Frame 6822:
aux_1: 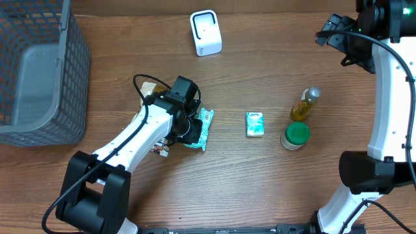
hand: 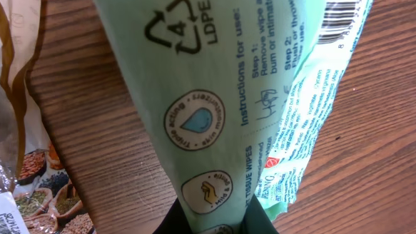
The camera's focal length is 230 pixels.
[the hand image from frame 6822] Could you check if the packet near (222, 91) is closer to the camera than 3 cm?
no
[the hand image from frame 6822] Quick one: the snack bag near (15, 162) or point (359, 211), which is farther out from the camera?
point (359, 211)
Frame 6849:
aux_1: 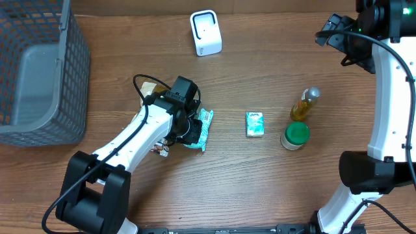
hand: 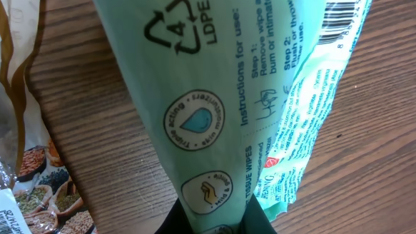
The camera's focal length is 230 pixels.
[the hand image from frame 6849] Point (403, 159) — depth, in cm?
18.1 cm
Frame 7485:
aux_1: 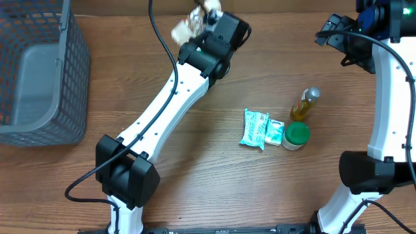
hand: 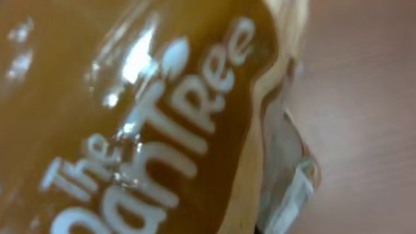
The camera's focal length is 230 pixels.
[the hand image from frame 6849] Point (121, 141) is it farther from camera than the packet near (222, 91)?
yes
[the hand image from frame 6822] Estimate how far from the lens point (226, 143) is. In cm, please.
6.5 cm
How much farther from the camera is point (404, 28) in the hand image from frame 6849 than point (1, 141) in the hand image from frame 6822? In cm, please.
3.8 cm
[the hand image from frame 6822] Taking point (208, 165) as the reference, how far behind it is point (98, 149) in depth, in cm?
7.0 cm
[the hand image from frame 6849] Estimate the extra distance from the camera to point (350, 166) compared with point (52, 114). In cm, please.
5.1 cm
